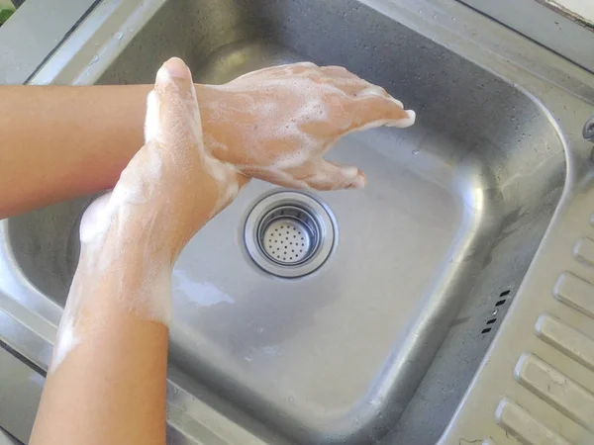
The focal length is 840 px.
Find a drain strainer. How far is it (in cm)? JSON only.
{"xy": [289, 233], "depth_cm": 105.2}
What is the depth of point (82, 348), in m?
0.733
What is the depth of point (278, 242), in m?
1.043
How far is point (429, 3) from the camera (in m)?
0.952
